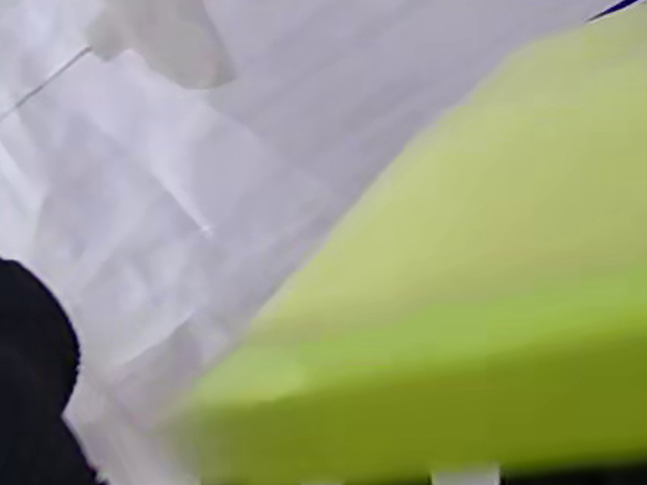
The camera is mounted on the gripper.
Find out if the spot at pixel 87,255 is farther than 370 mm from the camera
Yep.

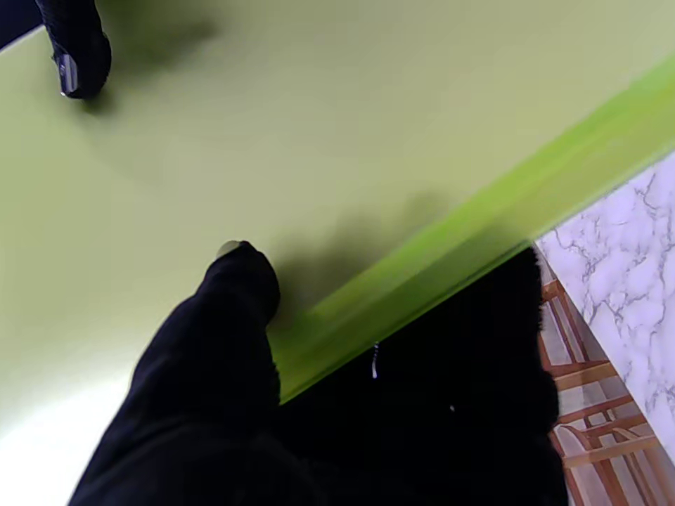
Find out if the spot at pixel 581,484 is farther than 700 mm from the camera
Nope.

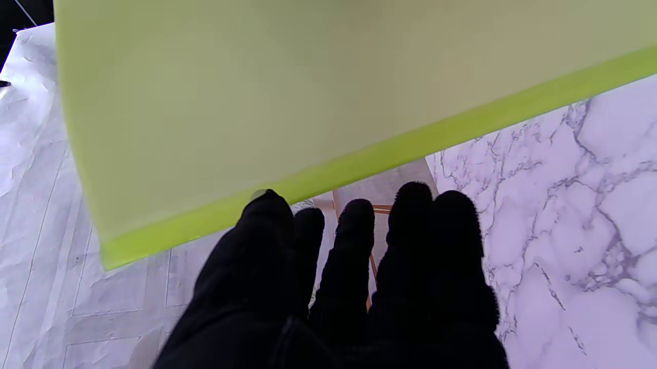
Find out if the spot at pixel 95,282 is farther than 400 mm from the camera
Yep.

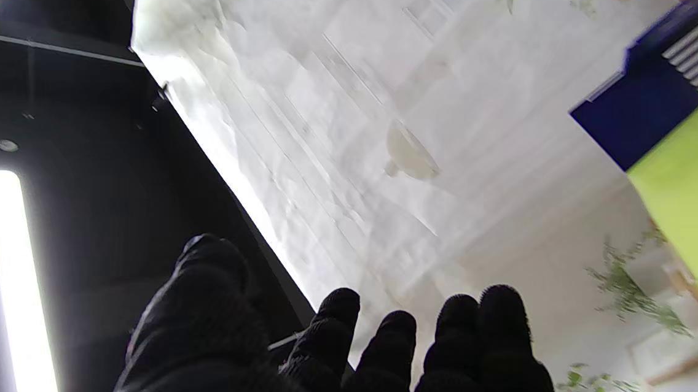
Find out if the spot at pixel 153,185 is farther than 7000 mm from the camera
Nope.

